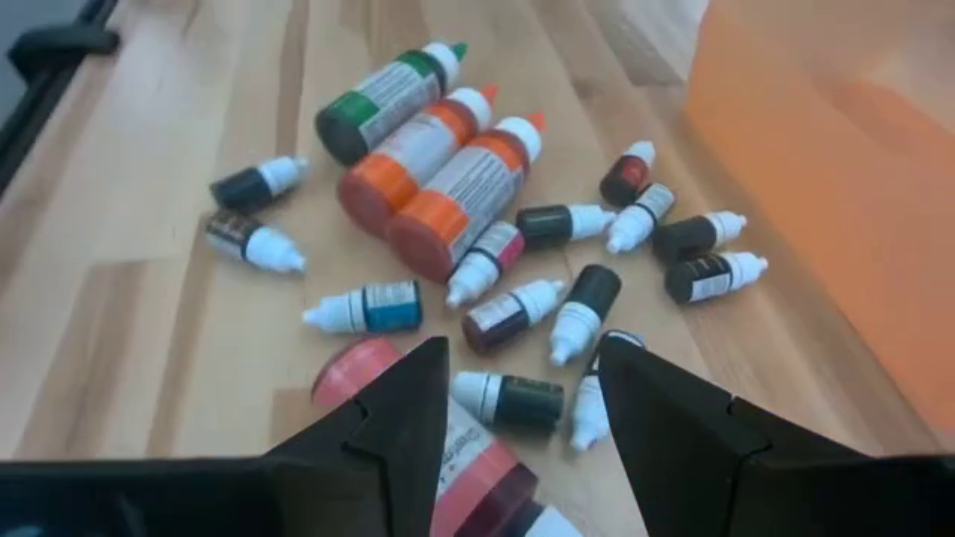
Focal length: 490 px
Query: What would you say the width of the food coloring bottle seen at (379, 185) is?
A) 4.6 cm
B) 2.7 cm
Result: B
